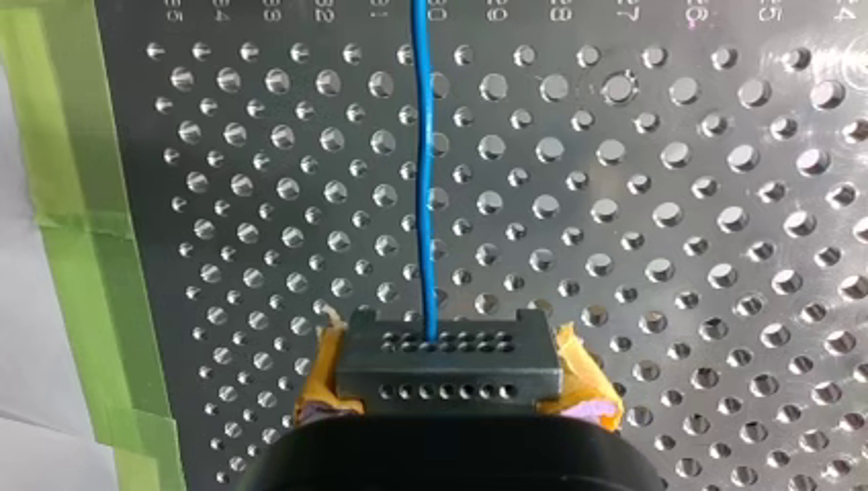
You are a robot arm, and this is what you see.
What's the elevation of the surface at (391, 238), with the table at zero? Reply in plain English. Its height is 0.0 centimetres.
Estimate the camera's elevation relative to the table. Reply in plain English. The camera is at 21.2 centimetres.
